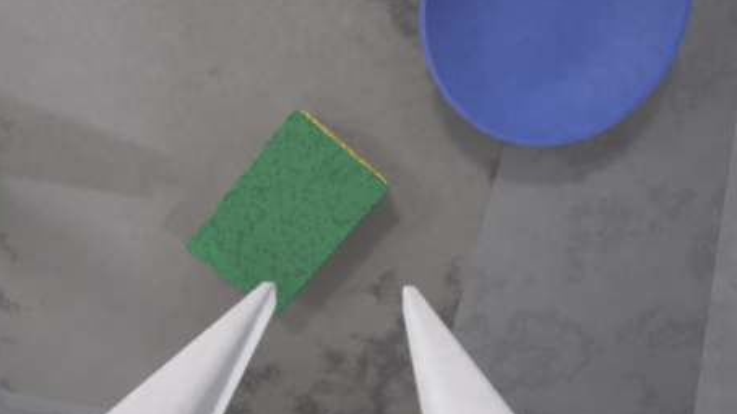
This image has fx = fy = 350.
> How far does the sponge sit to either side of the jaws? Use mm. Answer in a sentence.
That's 36 mm to the left.
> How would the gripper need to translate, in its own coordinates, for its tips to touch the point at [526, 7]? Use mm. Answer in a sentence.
The point at [526, 7] is 104 mm to the right, 134 mm up and 92 mm forward.
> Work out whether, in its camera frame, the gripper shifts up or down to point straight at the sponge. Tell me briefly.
Needs to go up.
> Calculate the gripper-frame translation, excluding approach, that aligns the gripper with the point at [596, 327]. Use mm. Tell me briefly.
About 175 mm to the right and 75 mm down.
